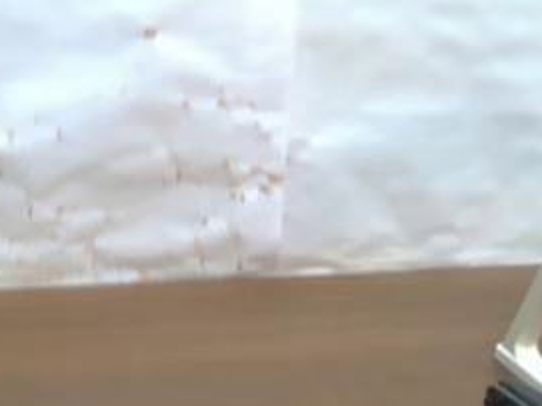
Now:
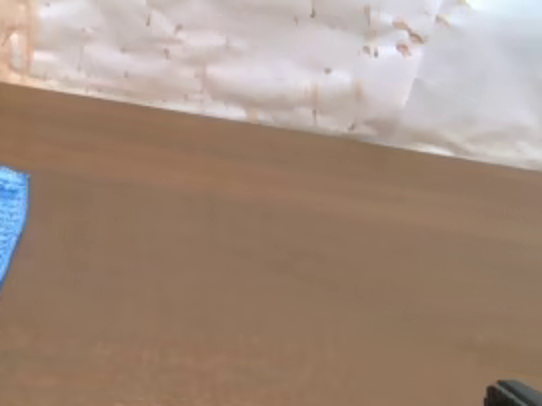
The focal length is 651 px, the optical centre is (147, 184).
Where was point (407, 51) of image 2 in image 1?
[268, 191]
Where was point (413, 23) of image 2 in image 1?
[267, 166]
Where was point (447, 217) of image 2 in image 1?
[336, 338]
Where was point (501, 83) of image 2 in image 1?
[356, 202]
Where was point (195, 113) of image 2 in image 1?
[91, 284]
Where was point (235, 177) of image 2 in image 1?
[135, 344]
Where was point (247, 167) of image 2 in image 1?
[146, 330]
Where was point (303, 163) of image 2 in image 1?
[198, 313]
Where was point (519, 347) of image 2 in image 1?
out of view
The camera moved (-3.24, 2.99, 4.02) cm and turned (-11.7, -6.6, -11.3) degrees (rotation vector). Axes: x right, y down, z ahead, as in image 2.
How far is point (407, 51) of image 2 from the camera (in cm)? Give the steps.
Match in image 1: (268, 191)
Lens distortion: small
Without the rotation = (268, 191) rotated by (11.7, 6.6, 11.3) degrees = (359, 88)
Parallax in x = 359 - 407 = -48 px
Pixels from centre = 359 - 147 = 212 px
Depth = (focal length * move right - pixels from centre * move ahead) / parallax = (651 * (-3.24) - 212 * 4.02) / (-48) = (-2109.24 - 852.24) / (-48) = -2961.48 / (-48) = 61.7 cm
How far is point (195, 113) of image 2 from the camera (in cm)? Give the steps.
Match in image 1: (91, 284)
Lens distortion: small
Without the rotation = (91, 284) rotated by (11.7, 6.6, 11.3) degrees = (161, 145)
Parallax in x = 161 - 195 = -34 px
Pixels from centre = 161 - 147 = 14 px
Depth = (focal length * move right - pixels from centre * move ahead) / parallax = (651 * (-3.24) - 14 * 4.02) / (-34) = (-2109.24 - 56.28) / (-34) = -2165.52 / (-34) = 63.7 cm
